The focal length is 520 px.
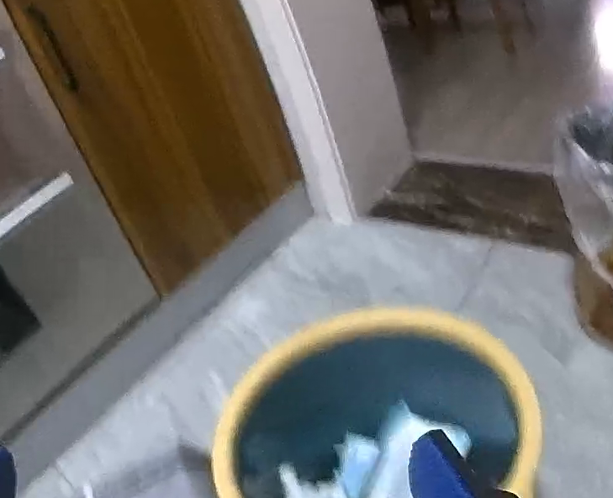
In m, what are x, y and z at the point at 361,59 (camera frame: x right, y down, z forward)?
(0.130, -0.413, 1.079)

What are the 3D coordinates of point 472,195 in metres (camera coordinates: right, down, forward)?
(0.367, -0.121, 1.100)

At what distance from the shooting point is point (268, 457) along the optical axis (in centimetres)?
45.1

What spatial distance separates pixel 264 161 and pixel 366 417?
647 millimetres

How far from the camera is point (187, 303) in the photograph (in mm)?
950

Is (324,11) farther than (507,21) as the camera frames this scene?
No

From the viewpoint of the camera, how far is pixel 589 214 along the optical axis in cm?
56.8

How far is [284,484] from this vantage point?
46.5cm

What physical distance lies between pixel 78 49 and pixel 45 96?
9.3 centimetres

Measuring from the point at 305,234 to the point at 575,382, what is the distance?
67.0 cm

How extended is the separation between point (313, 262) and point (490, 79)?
42.27 inches

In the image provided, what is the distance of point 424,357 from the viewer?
474mm

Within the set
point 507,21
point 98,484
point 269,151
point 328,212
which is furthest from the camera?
point 507,21

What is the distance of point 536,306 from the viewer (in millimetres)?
789

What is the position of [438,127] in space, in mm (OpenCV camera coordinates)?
(385, -349, 1431)

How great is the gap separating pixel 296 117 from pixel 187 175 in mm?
279

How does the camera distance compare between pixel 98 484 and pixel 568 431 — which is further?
pixel 568 431

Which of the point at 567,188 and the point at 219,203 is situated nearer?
the point at 567,188

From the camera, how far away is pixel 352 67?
1.059 meters

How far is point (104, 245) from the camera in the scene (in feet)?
2.594

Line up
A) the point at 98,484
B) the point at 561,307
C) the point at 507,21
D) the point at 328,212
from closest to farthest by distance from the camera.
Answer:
1. the point at 98,484
2. the point at 561,307
3. the point at 328,212
4. the point at 507,21

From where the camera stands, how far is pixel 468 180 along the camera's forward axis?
1.158 metres

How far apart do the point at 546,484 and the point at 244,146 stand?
0.784 m
